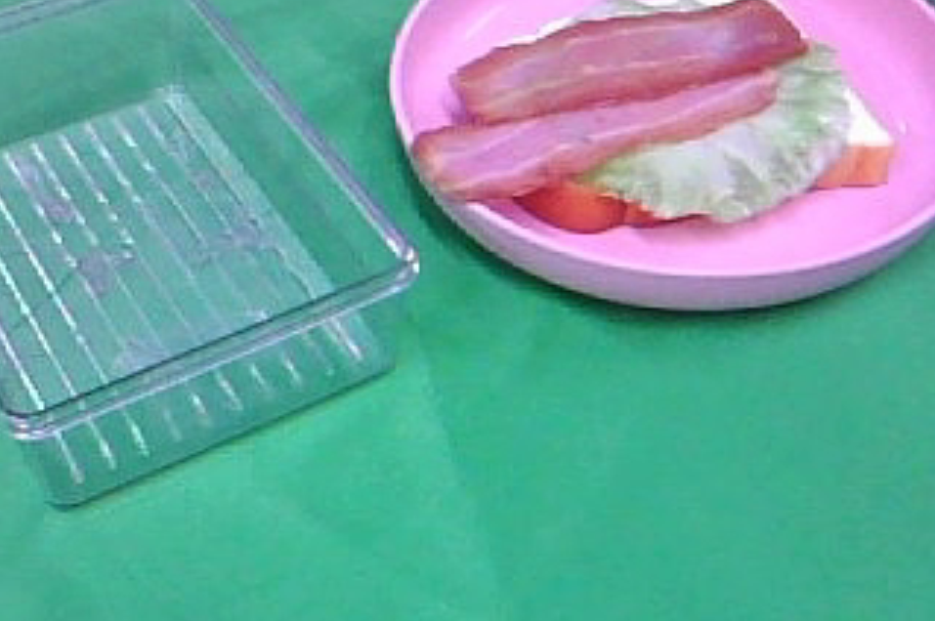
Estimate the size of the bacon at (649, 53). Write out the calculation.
Actual span ≈ 12.8 cm
Edge pixels: (452, 85), (800, 30)
Span in the image = √((800 − 452)² + (85 − 30)²) = 352 px
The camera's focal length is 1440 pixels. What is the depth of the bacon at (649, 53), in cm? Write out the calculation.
Depth = focal length × actual span ÷ span in the image = 1440 × 12.8 ÷ 352 = 52.4 cm
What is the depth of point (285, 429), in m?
0.457
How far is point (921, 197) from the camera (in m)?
0.502
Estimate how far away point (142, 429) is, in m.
0.445
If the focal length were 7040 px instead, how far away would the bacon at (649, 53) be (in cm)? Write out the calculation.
Depth = focal length × actual span ÷ span in the image = 7040 × 12.8 ÷ 352 = 256.0 cm
